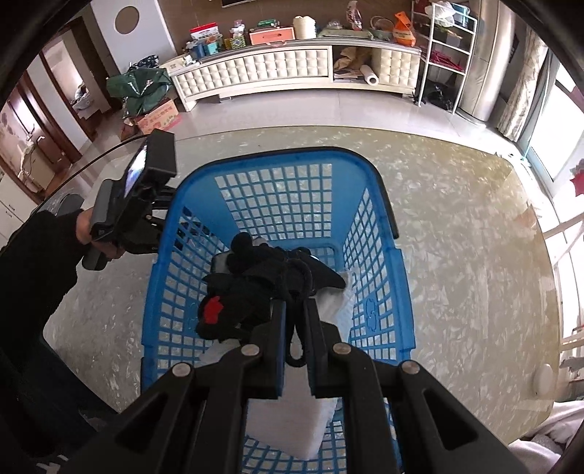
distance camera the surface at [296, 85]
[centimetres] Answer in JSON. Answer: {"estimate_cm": 122.8}
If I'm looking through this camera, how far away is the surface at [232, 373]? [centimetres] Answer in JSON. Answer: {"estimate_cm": 6.4}
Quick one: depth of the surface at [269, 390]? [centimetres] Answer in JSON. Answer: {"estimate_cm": 6.4}
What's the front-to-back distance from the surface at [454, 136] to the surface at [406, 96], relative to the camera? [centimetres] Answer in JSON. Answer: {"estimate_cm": 18.2}
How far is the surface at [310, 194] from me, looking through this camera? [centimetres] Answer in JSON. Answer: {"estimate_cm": 21.9}
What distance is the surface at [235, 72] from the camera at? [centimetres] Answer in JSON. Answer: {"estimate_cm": 113.5}
